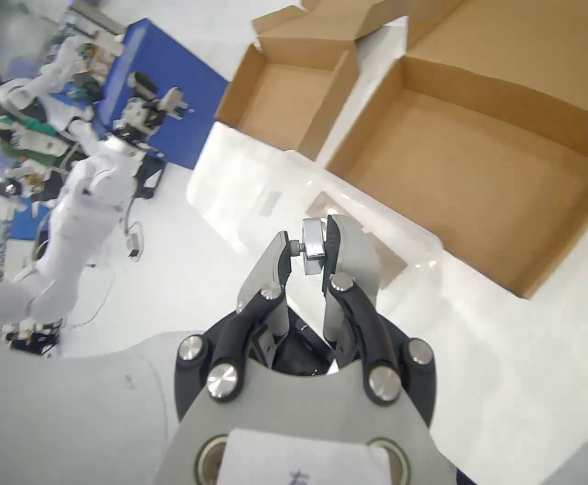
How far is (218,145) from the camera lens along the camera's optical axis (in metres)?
0.66

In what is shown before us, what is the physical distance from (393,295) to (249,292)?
33.0cm

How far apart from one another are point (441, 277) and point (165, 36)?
1.62m

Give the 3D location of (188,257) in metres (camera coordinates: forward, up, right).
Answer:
(1.780, -0.216, -0.919)

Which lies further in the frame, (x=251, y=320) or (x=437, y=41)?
(x=437, y=41)

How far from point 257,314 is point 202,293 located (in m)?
1.77

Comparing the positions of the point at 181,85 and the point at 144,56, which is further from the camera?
the point at 181,85

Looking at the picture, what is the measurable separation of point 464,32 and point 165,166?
2.51 metres

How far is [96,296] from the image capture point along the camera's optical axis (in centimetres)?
255.4

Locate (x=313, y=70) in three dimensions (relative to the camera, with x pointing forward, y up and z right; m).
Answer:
(0.509, 0.376, 0.030)

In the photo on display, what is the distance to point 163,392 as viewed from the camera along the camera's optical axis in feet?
1.05

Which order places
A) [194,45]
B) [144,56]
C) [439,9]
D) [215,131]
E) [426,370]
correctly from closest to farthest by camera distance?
1. [426,370]
2. [439,9]
3. [215,131]
4. [144,56]
5. [194,45]

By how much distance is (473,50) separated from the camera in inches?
11.53

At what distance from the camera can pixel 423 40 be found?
13.04 inches

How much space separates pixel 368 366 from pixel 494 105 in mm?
409

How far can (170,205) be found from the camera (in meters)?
2.04

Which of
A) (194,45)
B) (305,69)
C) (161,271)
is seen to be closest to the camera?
(305,69)

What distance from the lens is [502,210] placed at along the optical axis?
0.30 metres

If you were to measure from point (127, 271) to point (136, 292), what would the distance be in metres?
0.34

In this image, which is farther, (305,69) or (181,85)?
(181,85)

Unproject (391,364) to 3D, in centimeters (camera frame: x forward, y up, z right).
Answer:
(6.3, -3.9, 2.6)

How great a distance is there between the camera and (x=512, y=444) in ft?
0.83

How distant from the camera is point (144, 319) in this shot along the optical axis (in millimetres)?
1966
